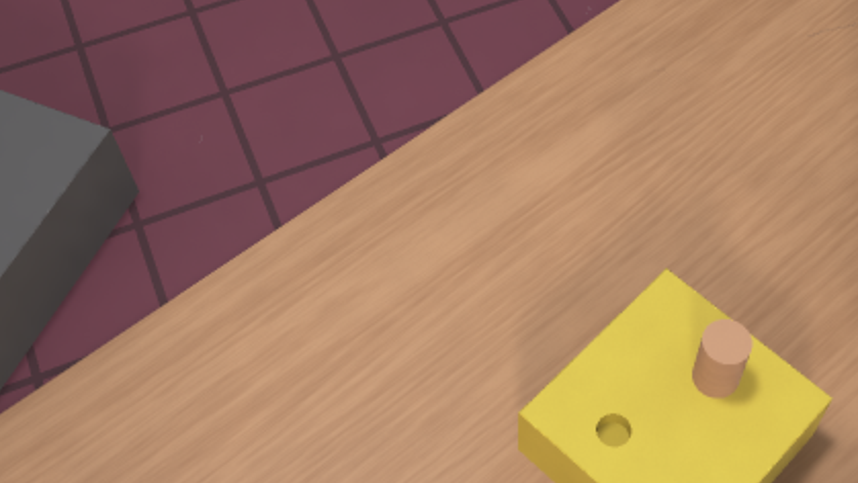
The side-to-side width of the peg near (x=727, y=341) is 1.4 cm.
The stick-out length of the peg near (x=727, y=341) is 2.3 cm.
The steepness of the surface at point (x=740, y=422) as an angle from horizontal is 0°.
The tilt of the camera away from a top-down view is 31°.
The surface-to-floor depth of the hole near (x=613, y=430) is 0.7 cm.
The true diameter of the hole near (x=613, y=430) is 1.0 cm.
